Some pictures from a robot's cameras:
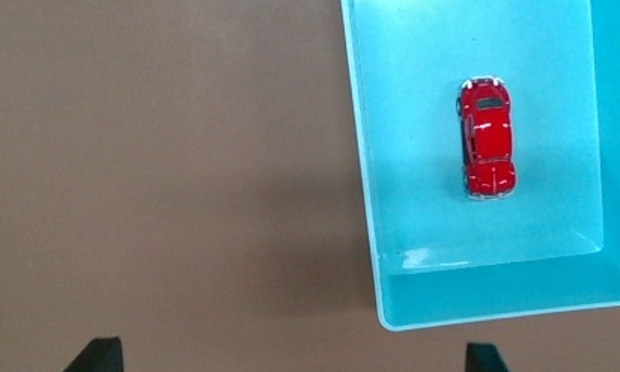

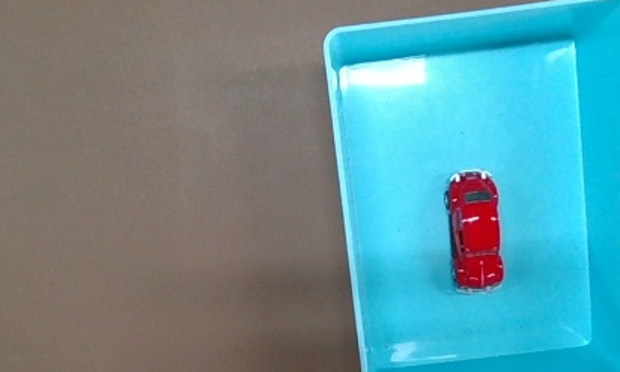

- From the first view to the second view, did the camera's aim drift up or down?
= up
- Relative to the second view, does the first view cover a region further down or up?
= down
